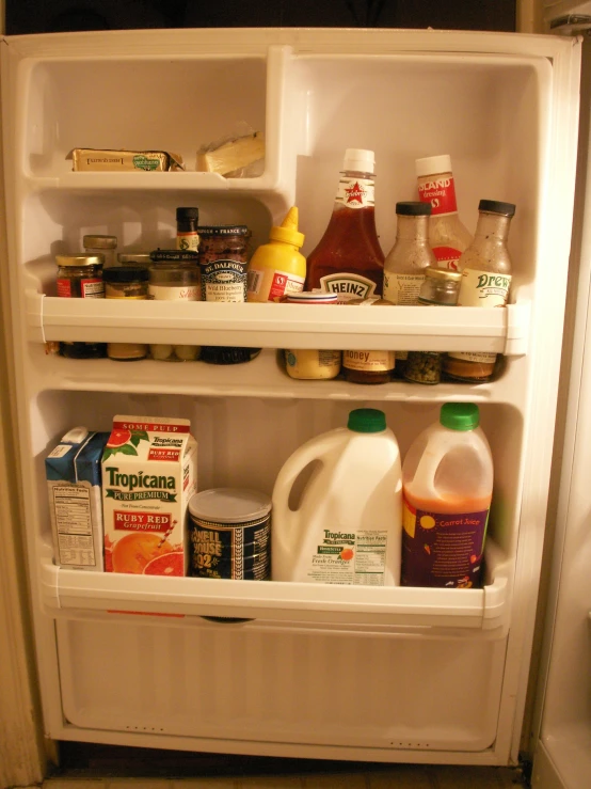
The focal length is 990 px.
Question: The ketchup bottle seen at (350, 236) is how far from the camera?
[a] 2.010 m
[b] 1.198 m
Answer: [b] 1.198 m

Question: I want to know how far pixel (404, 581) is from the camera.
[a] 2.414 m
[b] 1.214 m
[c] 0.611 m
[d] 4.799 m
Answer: [b] 1.214 m

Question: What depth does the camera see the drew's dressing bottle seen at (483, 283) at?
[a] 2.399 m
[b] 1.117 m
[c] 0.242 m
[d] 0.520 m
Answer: [b] 1.117 m

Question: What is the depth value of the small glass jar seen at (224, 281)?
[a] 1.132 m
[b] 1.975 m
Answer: [a] 1.132 m

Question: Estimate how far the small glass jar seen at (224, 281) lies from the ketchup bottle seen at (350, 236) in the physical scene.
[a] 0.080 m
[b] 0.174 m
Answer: [b] 0.174 m

